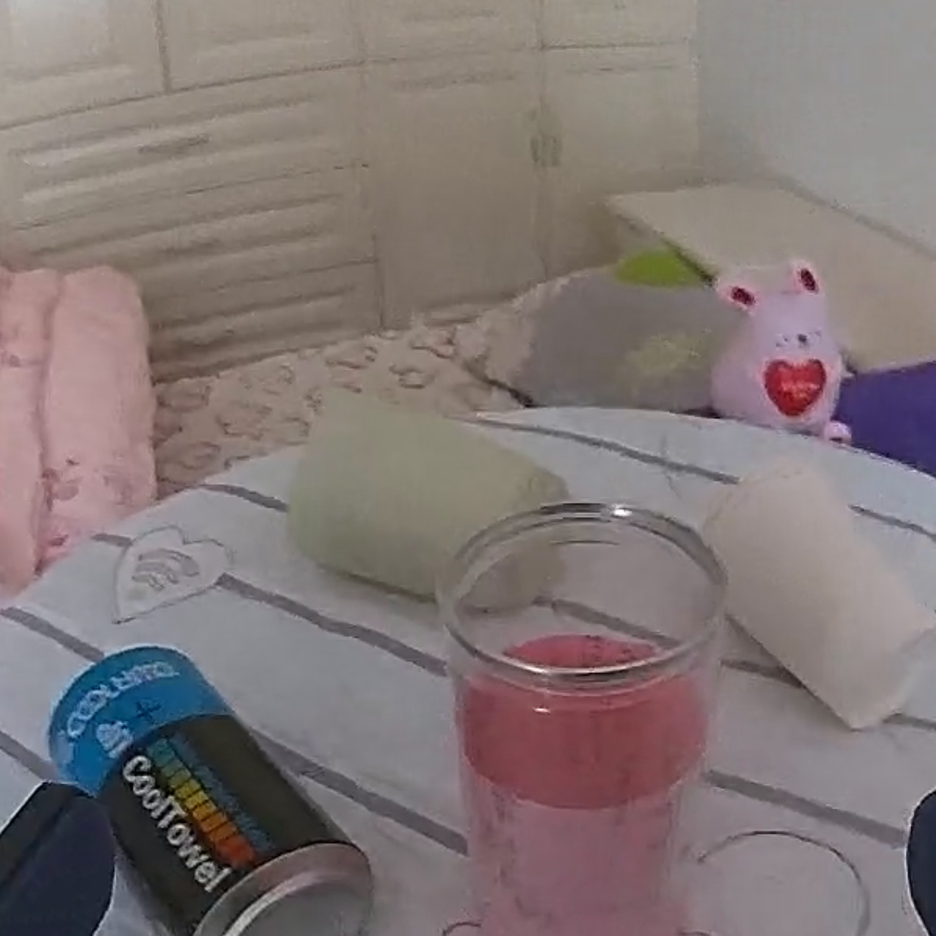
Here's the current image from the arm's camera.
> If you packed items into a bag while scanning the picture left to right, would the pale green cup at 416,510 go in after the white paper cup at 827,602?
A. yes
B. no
B.
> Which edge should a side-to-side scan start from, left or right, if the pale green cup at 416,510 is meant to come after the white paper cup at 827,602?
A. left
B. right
B.
